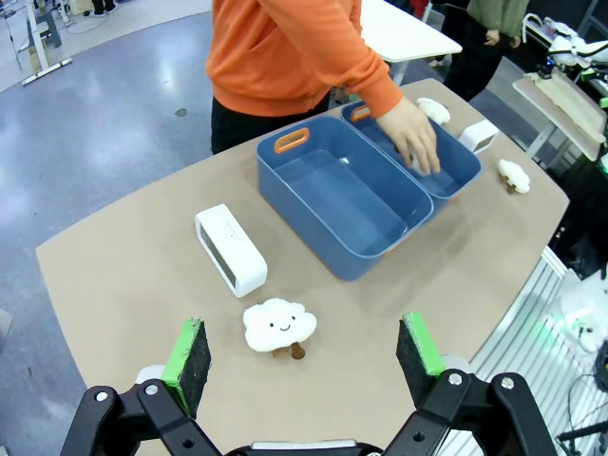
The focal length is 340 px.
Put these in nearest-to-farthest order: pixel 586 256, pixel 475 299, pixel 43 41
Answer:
pixel 475 299
pixel 586 256
pixel 43 41

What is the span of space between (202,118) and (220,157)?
5.115 ft

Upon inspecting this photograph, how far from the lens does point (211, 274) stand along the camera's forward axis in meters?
0.52

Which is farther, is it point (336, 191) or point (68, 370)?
point (68, 370)

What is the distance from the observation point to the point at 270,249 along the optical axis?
0.56 m

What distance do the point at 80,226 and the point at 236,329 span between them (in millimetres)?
335

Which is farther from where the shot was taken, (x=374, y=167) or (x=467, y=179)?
(x=467, y=179)

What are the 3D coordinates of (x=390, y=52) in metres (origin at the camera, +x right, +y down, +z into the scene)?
(0.311, -0.643, 1.089)

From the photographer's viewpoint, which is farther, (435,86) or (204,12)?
(204,12)

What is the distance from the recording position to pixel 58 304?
44.2 cm

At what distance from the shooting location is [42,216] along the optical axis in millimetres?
1467

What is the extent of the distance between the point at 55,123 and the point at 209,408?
2350mm

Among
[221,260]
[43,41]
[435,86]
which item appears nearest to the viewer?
[221,260]

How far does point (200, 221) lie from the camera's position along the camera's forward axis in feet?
1.62

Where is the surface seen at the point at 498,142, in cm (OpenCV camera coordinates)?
(57.4, -26.9, 88.3)

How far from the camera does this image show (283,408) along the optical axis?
0.43 metres

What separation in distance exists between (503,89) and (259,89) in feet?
11.36

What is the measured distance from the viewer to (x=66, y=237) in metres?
0.51

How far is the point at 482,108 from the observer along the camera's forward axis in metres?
2.75

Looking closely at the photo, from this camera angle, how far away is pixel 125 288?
18.99 inches

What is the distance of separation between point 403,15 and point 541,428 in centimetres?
176.3

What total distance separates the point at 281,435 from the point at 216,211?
0.34 meters

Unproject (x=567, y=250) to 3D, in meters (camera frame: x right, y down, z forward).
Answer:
(1.612, 0.105, 1.671)
